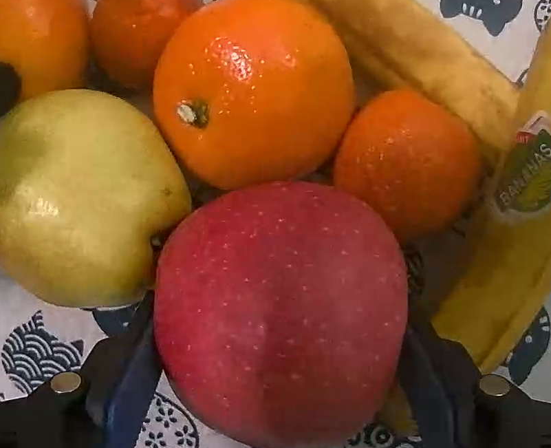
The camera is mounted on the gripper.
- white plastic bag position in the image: No white plastic bag in this image
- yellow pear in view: YES
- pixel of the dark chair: No dark chair in view
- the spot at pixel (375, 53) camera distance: 0.130 m
